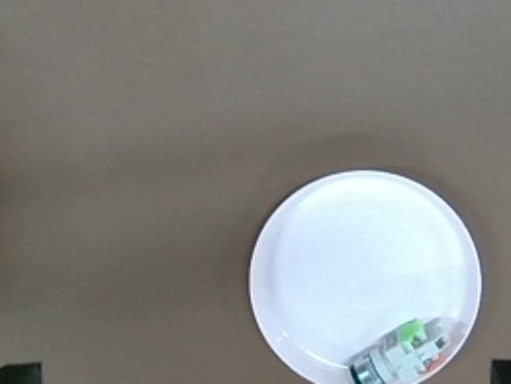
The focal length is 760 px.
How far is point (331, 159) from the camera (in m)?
0.61
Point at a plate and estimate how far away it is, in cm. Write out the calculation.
Position in the image: (363, 253)
Edge pixels: (251, 283), (480, 283)
Size in pixels = 480 - 251 = 229 px
Real size ~ 18.3 cm
Depth = focal length * real size / size in pixels = 760 * 18.3 / 229 = 60.7 cm
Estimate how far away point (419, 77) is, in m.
0.60
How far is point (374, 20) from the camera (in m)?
0.60
